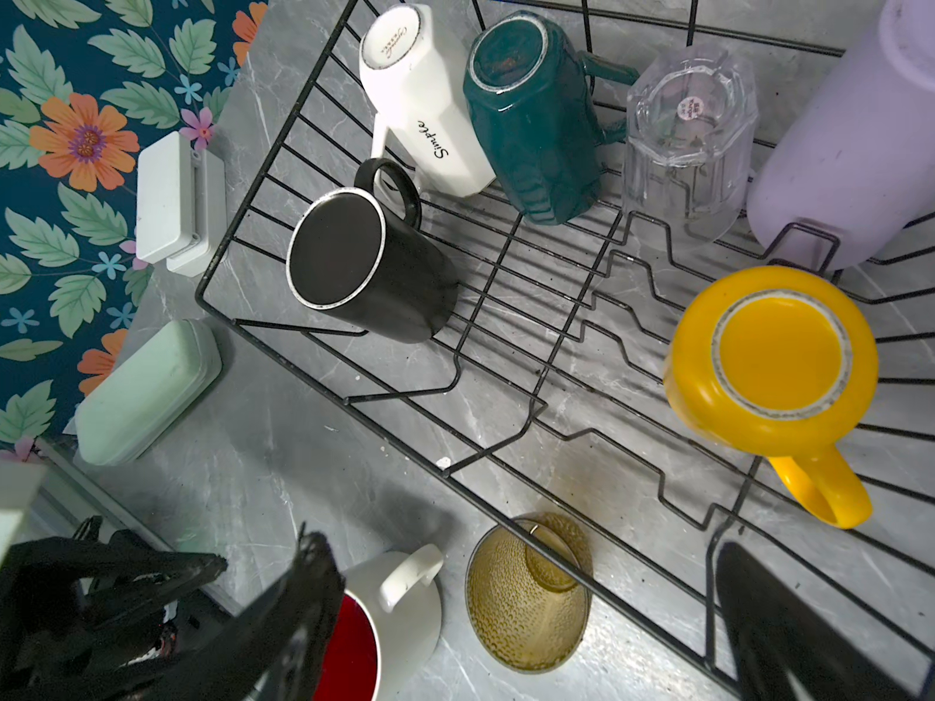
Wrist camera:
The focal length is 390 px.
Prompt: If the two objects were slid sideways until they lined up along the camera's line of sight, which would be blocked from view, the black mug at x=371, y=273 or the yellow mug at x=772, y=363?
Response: the black mug

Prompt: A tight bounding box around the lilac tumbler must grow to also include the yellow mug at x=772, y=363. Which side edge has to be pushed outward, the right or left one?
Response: left

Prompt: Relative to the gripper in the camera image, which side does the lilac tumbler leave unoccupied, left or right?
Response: left

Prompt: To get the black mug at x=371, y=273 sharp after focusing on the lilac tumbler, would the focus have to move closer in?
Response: no

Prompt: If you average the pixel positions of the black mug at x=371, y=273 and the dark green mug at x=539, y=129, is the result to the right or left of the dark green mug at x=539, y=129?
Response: left

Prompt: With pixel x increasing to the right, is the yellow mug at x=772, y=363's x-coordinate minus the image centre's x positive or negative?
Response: positive

